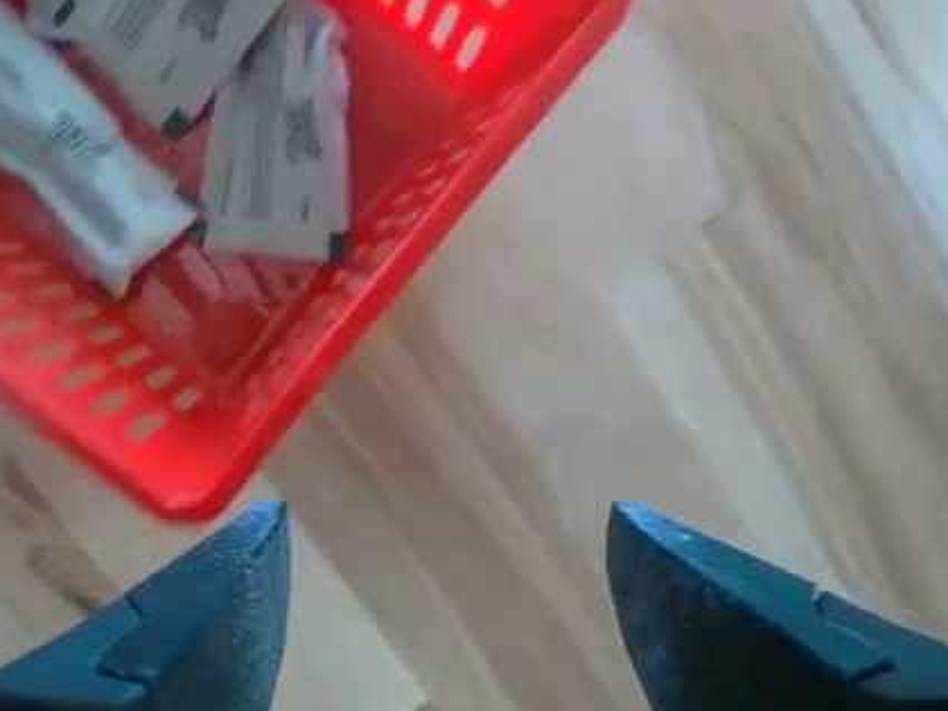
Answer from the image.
### In the hand cam, gripper up or down to aim squarely at the packet near [7, 111]?
Options: down | up
up

### Would a 3 centimeters advance of the TCP along its approach vector fall short of the packet near [7, 111]?
Options: Yes | No
Yes

### I need to center on the packet near [7, 111]. Shift left or right?
Options: right | left
left

### How far is the red basket near [168, 380] from where the fingertips are?
Options: 5 centimeters | 8 centimeters | 13 centimeters
8 centimeters

